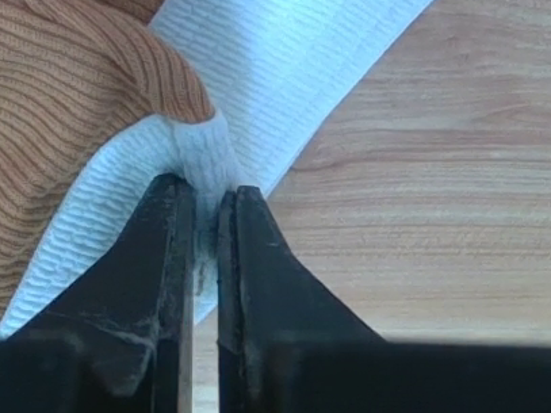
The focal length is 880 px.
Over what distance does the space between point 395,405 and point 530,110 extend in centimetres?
14.1

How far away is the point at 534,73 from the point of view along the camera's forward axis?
16.3 cm

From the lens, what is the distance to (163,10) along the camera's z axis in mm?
140

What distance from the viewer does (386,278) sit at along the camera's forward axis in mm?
180

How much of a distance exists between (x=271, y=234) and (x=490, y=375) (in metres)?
0.08

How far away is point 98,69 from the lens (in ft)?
0.44

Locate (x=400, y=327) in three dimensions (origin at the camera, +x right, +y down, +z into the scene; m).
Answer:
(0.025, 0.024, 0.188)

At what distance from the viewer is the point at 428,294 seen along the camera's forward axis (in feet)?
0.61

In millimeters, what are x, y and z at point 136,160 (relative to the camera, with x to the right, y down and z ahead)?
(-23, -8, 142)

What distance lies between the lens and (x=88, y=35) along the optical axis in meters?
0.13

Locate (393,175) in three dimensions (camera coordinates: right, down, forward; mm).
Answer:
(22, -6, 168)

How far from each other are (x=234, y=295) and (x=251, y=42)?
0.203 ft

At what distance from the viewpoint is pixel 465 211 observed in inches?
6.92

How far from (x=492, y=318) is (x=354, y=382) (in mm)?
163

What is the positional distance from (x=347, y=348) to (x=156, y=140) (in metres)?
0.11

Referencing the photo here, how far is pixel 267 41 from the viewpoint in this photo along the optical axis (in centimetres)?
14.5

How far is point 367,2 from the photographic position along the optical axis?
14.5 cm
